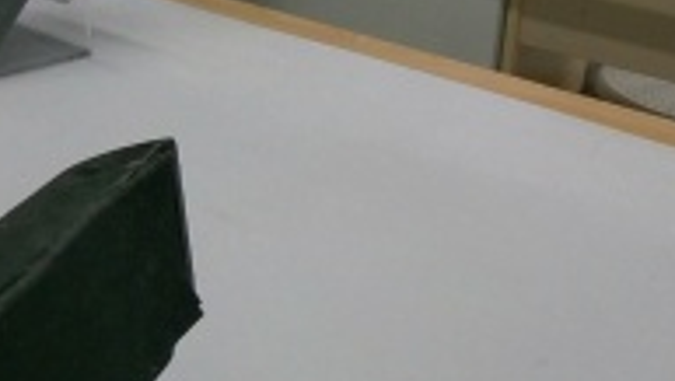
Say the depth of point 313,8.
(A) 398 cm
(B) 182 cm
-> B
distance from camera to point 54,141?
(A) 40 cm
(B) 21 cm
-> A
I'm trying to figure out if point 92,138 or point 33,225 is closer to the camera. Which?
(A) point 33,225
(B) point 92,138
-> A
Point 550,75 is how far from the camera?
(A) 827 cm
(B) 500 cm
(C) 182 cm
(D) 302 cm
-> C
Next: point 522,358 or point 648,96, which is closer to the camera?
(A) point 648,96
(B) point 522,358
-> B
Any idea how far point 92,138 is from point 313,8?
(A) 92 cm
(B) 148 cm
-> B
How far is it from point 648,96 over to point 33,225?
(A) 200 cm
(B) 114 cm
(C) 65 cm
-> A
